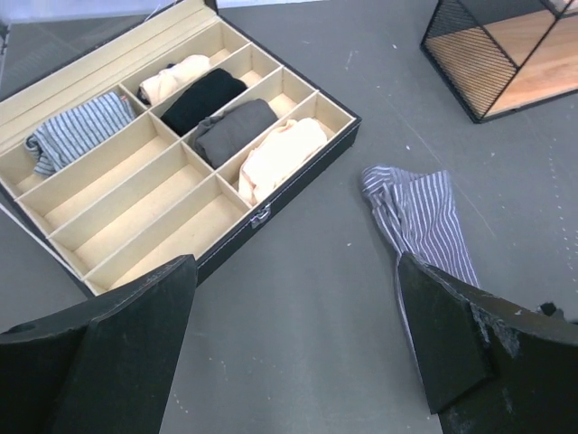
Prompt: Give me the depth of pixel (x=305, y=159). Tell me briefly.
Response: About 0.392 meters.

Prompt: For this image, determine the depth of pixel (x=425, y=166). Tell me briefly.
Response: 0.447 meters from the camera.

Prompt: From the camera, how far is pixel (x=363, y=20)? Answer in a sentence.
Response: It's 0.555 meters away.

